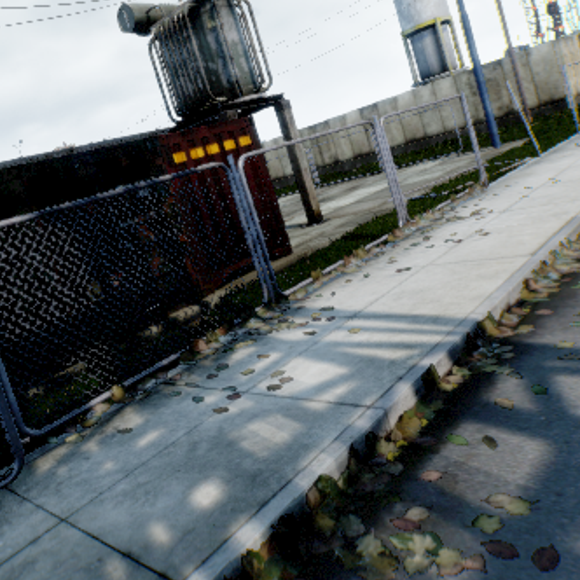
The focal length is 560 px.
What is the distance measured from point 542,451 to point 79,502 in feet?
10.3

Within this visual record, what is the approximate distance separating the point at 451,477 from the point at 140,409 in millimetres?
3085

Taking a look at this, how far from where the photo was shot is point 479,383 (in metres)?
4.78

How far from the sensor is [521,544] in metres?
3.08

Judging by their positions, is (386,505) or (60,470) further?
(60,470)

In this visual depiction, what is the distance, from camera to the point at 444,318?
579 cm

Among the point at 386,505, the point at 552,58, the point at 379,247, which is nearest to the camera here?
the point at 386,505

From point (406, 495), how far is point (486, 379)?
1.54m

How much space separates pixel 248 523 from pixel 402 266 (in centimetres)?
549

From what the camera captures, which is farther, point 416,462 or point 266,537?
point 416,462

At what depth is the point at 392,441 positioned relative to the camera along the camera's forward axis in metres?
4.22

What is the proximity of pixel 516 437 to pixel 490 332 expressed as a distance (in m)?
1.79

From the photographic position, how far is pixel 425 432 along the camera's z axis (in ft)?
14.1

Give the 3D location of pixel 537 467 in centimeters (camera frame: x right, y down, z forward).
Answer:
(141, 101, 362)

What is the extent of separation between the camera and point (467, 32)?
68.2ft

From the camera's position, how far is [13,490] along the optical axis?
4.57 meters

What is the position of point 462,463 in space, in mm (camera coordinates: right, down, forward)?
(1045, 1064, 3824)

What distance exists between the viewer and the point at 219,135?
10573 mm

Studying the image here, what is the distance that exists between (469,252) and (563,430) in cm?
440

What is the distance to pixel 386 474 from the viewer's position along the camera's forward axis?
390 cm

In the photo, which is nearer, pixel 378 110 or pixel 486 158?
pixel 486 158

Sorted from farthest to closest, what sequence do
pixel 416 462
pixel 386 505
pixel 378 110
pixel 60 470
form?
pixel 378 110, pixel 60 470, pixel 416 462, pixel 386 505

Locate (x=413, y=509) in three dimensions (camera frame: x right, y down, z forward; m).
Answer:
(0.68, 1.24, 3.51)
